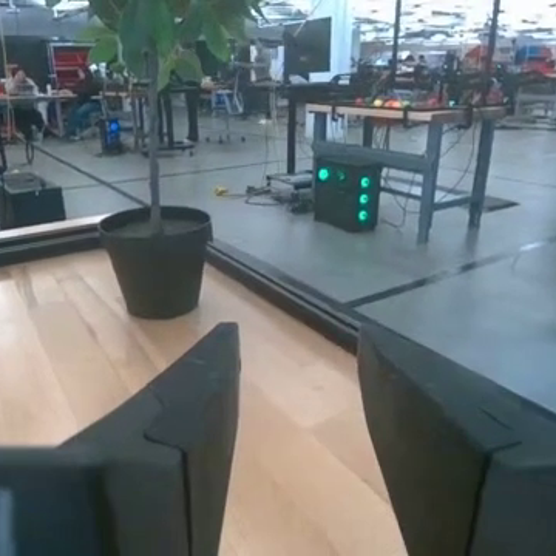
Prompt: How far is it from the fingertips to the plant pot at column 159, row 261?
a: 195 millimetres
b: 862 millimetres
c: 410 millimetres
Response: c: 410 millimetres

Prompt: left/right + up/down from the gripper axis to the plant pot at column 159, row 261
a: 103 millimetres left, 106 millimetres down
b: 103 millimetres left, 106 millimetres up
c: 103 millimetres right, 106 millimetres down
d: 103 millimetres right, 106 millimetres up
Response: a: 103 millimetres left, 106 millimetres down

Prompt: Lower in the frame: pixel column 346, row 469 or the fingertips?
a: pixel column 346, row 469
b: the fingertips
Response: a: pixel column 346, row 469

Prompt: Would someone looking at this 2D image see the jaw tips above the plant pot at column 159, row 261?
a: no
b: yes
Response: a: no

